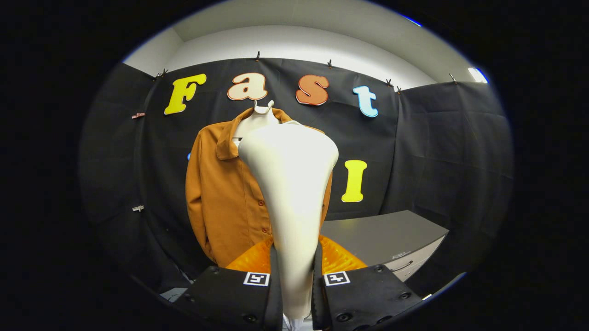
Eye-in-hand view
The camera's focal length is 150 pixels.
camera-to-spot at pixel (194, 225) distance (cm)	34.9
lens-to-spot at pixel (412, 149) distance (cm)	83.9
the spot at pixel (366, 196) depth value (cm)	95.0
